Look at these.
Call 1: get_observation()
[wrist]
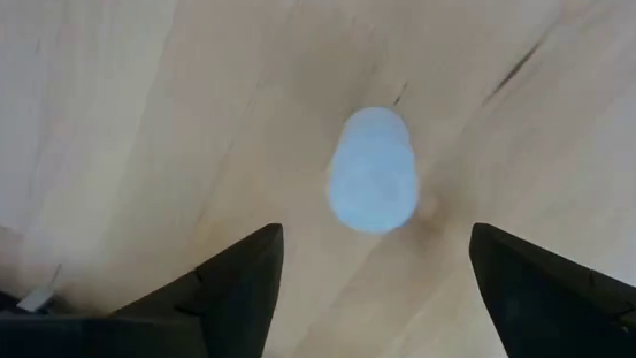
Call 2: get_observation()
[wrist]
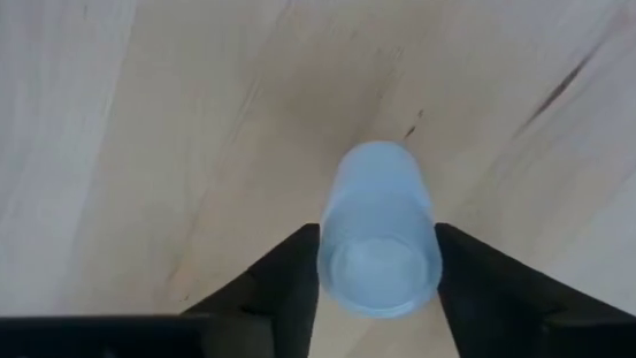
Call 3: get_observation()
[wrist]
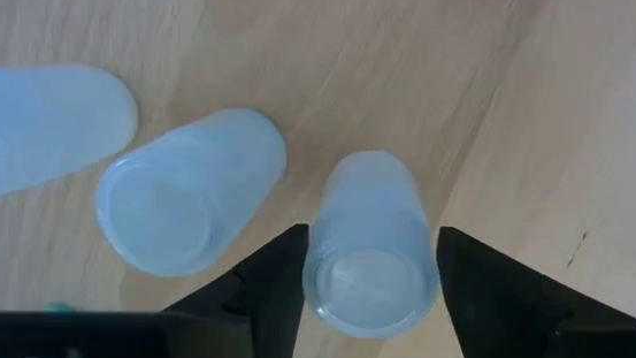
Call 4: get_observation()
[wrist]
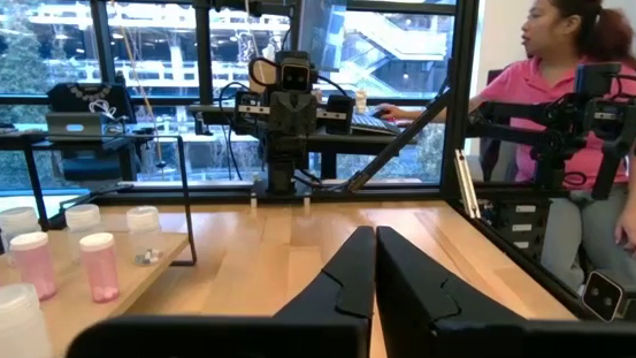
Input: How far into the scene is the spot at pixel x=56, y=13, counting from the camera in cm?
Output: 269.9 cm
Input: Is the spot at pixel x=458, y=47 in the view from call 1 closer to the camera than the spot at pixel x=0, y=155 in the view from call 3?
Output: no
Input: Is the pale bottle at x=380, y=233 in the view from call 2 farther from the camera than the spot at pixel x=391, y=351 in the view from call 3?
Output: no
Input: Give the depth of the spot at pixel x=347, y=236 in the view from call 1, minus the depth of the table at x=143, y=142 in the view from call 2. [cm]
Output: 5.3 cm
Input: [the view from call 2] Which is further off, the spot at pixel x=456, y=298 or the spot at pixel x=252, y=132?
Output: the spot at pixel x=252, y=132
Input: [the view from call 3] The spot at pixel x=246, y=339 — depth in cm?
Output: 5.6 cm
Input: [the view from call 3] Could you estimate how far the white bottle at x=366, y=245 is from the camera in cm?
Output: 7.9 cm
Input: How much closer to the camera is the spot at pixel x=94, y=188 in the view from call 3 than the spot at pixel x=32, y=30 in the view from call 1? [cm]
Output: 3.5 cm
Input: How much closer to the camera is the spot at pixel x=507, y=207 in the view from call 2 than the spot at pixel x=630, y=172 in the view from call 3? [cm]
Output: 2.4 cm
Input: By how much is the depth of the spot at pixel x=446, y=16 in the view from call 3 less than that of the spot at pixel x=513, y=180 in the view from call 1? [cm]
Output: 6.3 cm
